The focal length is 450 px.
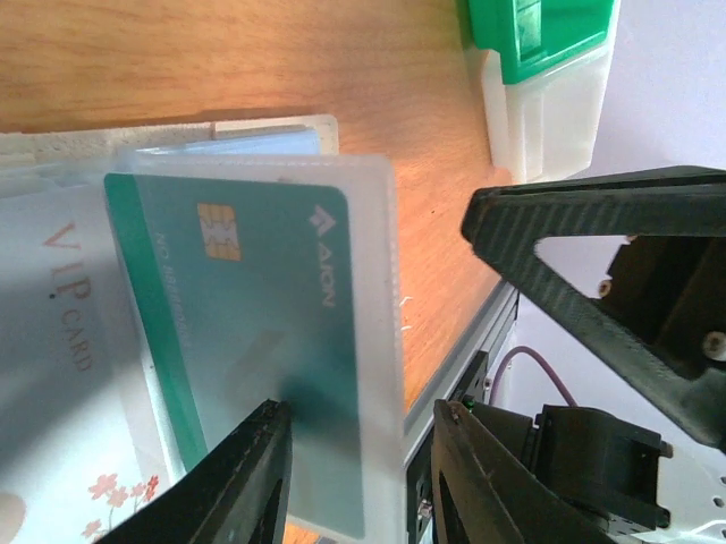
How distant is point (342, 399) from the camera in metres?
0.087

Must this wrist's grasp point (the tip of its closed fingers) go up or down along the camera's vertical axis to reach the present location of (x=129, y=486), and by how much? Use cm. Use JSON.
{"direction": "down", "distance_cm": 1.9}

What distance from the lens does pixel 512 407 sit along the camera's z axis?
71.7cm

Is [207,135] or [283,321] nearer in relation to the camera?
[283,321]

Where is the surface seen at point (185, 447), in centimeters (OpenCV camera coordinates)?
(-4.6, 4.7, 11.5)

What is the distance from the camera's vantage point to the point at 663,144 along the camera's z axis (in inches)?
19.84

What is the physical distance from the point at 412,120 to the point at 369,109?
0.159ft

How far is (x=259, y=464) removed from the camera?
2.77 inches

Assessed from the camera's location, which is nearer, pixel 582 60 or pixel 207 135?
pixel 207 135

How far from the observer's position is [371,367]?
3.17 inches

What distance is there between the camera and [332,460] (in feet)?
0.314

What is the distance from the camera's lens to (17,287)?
7.9cm

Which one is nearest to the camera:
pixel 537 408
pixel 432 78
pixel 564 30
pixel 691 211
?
pixel 691 211

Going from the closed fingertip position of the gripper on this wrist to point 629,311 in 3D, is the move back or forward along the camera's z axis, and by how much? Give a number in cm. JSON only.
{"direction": "forward", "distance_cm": 4.2}

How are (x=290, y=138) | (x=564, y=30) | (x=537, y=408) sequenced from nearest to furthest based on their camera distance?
1. (x=290, y=138)
2. (x=564, y=30)
3. (x=537, y=408)

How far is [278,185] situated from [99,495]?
0.083 m

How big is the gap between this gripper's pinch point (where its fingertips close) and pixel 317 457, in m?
0.013

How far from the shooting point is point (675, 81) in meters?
0.481

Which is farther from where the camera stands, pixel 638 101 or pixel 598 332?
pixel 638 101

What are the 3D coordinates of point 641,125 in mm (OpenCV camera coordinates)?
(325, -166, 507)

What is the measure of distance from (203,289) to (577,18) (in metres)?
0.306

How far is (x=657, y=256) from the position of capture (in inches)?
5.23

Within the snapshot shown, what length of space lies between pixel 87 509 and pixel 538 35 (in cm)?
30.7

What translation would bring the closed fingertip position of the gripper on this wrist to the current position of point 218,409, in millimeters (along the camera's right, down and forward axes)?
(-34, -1, 9)

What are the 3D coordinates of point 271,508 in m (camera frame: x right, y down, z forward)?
(-0.017, 0.046, 0.084)

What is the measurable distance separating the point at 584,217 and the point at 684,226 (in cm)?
2.1

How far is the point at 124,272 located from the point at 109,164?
0.90 inches
